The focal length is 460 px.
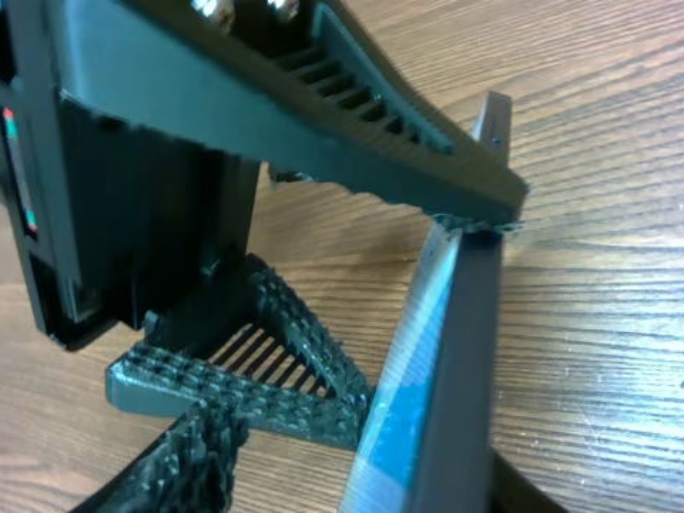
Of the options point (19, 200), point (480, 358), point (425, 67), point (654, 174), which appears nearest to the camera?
point (480, 358)

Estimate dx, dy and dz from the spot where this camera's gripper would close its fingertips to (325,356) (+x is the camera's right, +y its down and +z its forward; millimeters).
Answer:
(-2, -3, 50)

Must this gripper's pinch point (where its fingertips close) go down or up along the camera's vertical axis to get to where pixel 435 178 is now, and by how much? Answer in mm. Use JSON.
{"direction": "up", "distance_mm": 47}

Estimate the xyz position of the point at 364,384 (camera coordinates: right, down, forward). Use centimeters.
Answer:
(0.7, 3.9, 14.1)

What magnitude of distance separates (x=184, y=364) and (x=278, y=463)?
0.516 ft

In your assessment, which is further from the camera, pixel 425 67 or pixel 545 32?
pixel 425 67

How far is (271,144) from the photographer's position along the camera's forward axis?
0.239 ft

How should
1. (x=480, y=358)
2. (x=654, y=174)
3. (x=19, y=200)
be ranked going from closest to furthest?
(x=480, y=358), (x=19, y=200), (x=654, y=174)

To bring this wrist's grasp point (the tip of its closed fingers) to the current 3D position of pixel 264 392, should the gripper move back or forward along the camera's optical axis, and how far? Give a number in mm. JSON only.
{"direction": "forward", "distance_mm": 35}

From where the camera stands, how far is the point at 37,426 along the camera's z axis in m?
0.39

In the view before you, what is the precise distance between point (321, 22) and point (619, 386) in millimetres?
187

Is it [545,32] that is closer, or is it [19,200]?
[19,200]

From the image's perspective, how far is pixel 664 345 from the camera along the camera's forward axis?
0.19 metres

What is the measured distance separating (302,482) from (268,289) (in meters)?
0.14

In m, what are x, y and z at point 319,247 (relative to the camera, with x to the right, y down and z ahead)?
(-0.015, -0.006, 0.315)

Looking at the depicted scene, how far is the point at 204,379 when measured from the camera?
0.13 metres

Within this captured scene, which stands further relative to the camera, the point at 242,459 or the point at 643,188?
the point at 242,459

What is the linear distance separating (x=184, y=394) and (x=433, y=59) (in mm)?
301

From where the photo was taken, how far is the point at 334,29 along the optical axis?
98 mm

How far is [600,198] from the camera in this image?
0.767 feet

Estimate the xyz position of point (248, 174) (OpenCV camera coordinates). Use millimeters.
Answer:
(-30, -26, 146)

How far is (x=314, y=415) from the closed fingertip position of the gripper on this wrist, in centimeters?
3.4

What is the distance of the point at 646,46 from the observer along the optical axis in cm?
25.7

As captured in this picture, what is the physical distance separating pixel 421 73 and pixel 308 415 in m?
0.28

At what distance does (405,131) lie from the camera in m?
0.09

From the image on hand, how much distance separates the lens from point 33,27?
0.07 metres
